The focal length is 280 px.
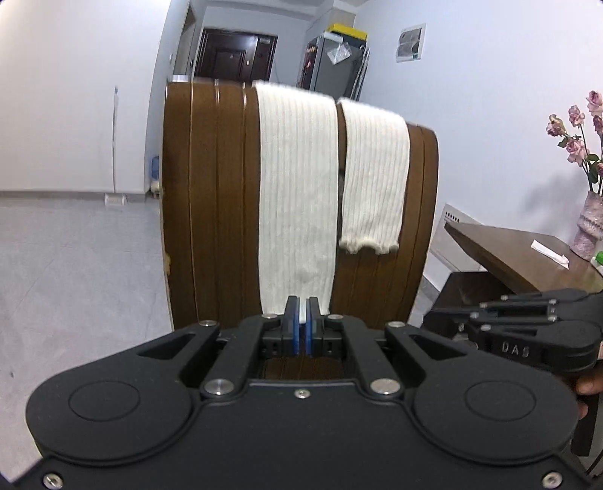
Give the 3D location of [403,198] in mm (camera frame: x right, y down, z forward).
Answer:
(143, -63, 391)

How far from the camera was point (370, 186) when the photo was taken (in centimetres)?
37.2

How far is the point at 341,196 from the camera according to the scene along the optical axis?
0.364 m

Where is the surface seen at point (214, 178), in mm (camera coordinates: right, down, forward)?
(-99, -70, 295)

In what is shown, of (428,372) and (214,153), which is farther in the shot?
(214,153)

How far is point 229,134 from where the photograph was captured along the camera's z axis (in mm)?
290

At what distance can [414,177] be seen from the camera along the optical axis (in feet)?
1.293

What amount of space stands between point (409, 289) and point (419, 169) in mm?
192

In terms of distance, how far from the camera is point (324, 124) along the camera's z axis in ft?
1.110

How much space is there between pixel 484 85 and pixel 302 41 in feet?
10.070

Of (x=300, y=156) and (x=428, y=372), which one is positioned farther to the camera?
(x=300, y=156)

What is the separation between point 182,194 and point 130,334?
126.1 cm

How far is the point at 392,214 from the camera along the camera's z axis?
38.9cm

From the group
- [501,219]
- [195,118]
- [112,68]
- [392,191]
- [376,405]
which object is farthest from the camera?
[112,68]

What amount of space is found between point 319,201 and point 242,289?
14.6 centimetres

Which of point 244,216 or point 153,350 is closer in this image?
point 153,350

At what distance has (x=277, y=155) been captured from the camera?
0.323 meters

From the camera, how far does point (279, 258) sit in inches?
13.87

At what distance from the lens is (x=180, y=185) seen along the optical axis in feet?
0.921

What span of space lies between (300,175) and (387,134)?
143mm

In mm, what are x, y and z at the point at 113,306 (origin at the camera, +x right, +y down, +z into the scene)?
(-1070, 358, 1302)

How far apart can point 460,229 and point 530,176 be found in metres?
0.799

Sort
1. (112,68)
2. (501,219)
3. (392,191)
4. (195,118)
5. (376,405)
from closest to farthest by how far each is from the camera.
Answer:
(376,405)
(195,118)
(392,191)
(501,219)
(112,68)
